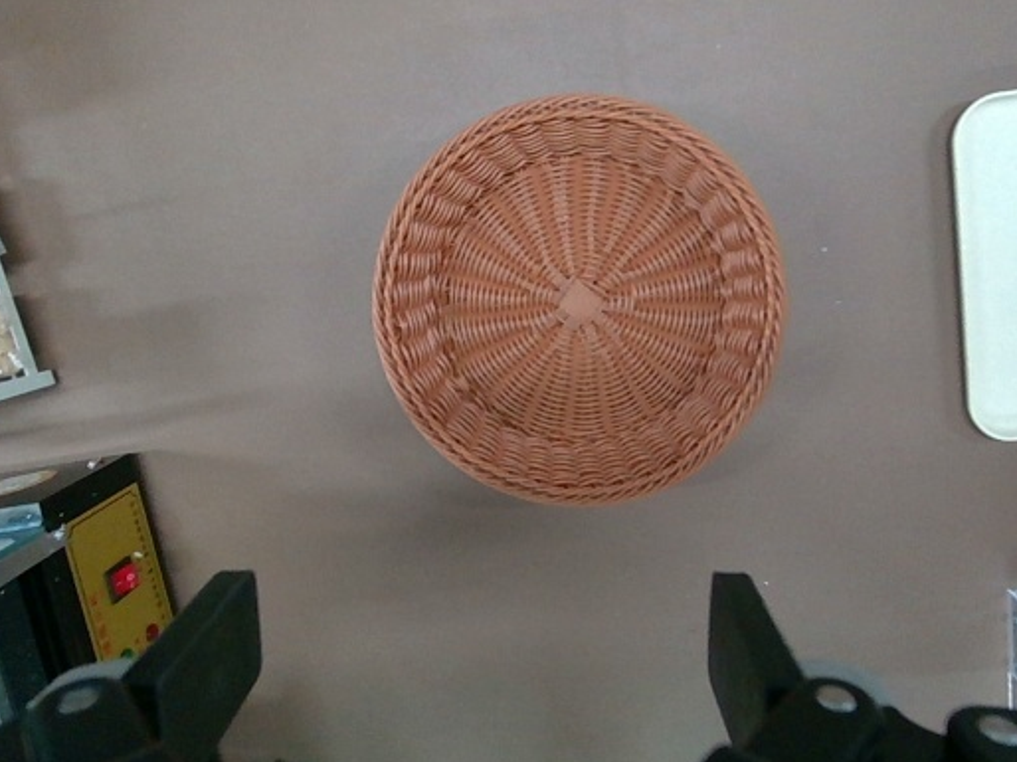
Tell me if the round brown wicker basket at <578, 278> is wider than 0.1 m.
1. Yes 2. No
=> 1.
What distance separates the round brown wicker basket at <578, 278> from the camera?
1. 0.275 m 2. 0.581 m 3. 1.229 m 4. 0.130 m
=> 2.
